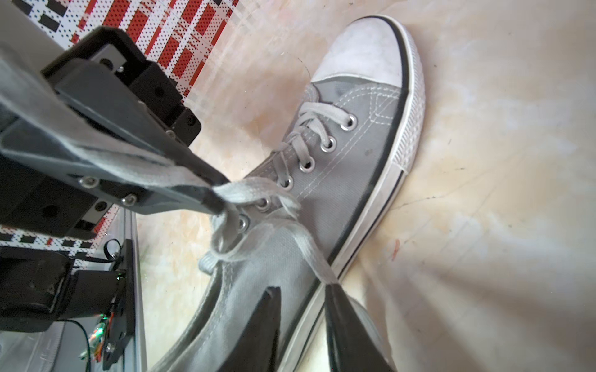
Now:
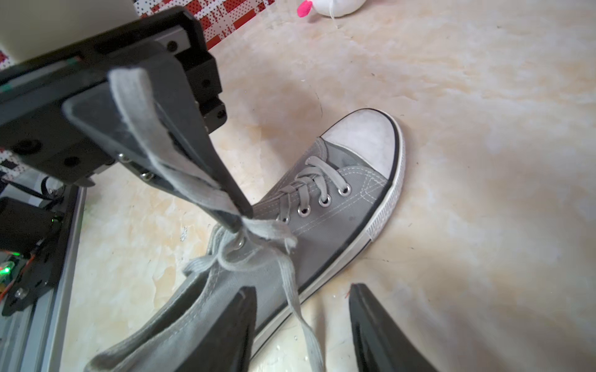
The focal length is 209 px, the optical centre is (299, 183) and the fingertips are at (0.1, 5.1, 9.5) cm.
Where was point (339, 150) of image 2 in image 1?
[330, 82]
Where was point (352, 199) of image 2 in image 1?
[362, 130]
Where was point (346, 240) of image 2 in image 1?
[369, 181]
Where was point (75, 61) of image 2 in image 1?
out of view
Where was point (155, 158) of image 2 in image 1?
[68, 141]
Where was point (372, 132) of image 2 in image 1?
[364, 42]
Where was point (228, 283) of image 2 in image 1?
[246, 271]
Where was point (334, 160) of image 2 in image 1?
[327, 97]
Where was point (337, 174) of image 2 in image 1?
[334, 108]
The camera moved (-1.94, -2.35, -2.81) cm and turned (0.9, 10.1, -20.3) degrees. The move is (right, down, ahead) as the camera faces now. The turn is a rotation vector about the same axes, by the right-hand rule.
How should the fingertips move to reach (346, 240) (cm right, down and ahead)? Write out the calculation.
In image 1: (369, 181)
Lens distortion: small, but non-square pixels can throw off triangulation
Estimated depth ≈ 14.0 cm
Right of the camera ≈ 3.1 cm
Down from the camera ≈ 3.6 cm
From the fingertips = (right, down, depth) - fingertips = (3.1, 3.6, 14.0) - (0.1, 5.1, 9.5) = (3.0, -1.5, 4.5) cm
Is that point where the fingertips would close? no
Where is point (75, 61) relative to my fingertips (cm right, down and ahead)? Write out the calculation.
In image 1: out of view, so can't triangulate
Estimated depth ≈ 9.1 cm
Right of the camera ≈ -9.8 cm
Down from the camera ≈ -5.0 cm
From the fingertips = (right, down, depth) - fingertips = (-9.8, -5.0, 9.1) - (0.1, 5.1, 9.5) = (-9.9, -10.1, -0.4) cm
Is that point where the fingertips would close? no
